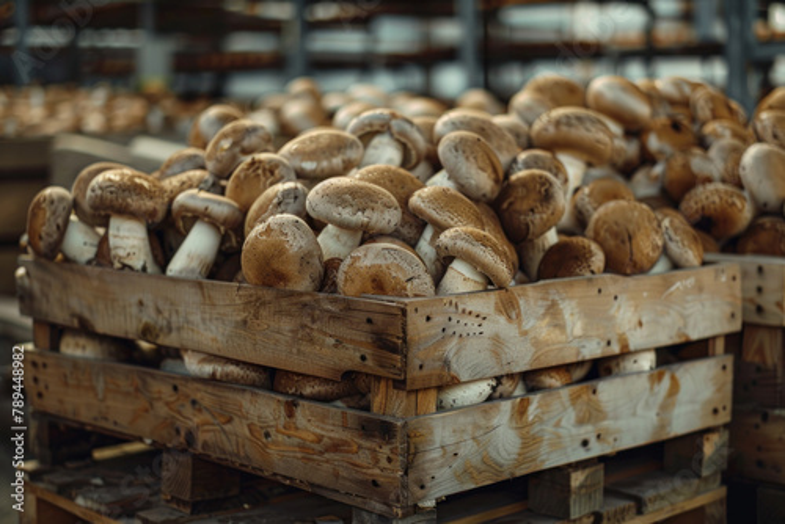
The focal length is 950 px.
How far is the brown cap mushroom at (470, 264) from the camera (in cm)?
225.6
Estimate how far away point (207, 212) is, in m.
2.568
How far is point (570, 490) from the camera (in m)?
2.486
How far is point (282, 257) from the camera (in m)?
2.273
